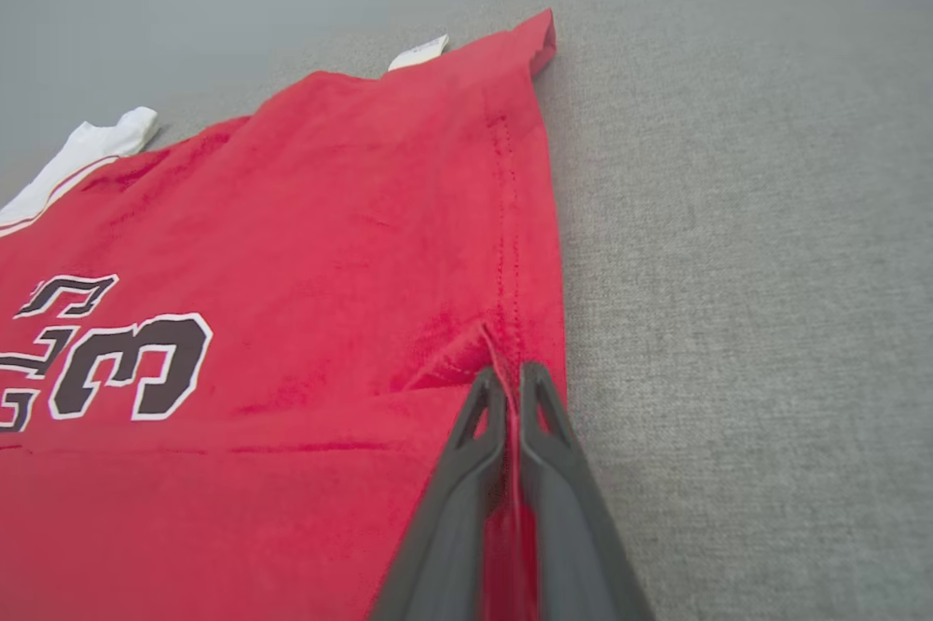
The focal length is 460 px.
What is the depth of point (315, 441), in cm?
13.2
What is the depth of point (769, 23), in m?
0.173
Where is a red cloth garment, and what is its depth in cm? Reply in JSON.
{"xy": [219, 340], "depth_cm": 16.9}
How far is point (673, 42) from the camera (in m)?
0.184
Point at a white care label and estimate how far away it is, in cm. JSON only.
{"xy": [426, 51], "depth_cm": 22.2}
